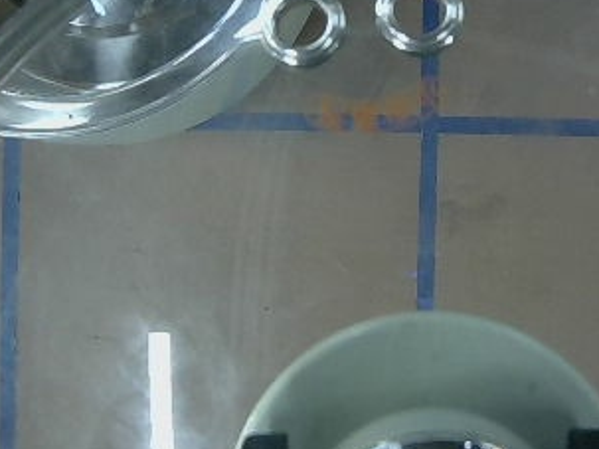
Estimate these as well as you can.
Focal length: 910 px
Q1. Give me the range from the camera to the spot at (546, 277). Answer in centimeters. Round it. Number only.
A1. 52

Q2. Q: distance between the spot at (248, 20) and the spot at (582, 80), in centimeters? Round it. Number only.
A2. 22

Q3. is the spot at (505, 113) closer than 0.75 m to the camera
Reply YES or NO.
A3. YES

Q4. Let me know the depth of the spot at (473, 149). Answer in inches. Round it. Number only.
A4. 20

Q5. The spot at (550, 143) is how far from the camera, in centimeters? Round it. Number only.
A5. 51

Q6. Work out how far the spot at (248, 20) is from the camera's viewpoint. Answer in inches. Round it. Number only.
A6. 15

